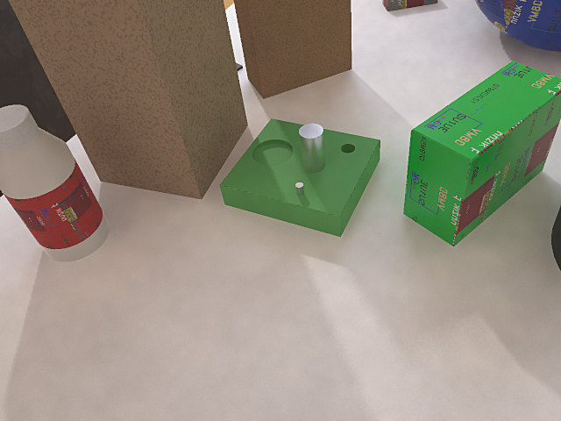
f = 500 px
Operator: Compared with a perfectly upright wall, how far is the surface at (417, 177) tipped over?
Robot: 0 deg
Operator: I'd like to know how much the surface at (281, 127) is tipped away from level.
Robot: 0 deg
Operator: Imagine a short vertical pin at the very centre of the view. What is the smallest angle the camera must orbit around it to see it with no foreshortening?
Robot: 46 deg
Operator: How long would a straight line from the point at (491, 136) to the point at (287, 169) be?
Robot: 14.8 centimeters
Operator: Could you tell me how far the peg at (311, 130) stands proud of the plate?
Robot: 3.3 centimeters
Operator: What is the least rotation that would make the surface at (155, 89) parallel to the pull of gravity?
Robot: 0 deg
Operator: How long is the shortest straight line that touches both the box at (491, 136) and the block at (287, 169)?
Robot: 3.5 centimeters
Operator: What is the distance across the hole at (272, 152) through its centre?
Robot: 3.3 centimeters
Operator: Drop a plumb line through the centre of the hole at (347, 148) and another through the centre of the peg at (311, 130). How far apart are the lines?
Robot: 3.2 centimeters
